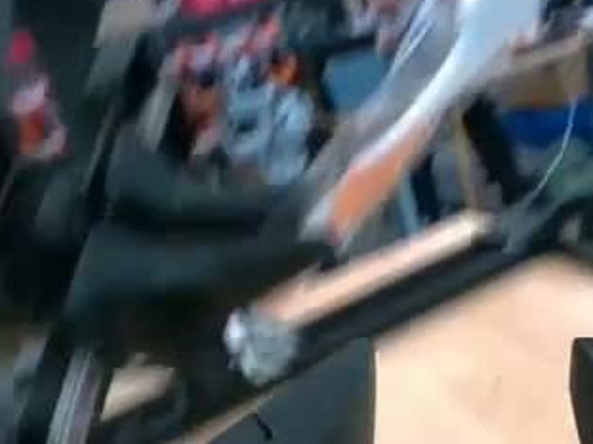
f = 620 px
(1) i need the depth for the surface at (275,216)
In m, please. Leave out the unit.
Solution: 0.21
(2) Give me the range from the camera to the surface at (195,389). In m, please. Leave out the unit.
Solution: 0.56
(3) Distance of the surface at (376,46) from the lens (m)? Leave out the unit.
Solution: 2.16
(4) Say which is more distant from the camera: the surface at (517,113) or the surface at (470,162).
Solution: surface at (517,113)
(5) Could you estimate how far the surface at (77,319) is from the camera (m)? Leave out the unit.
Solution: 0.20
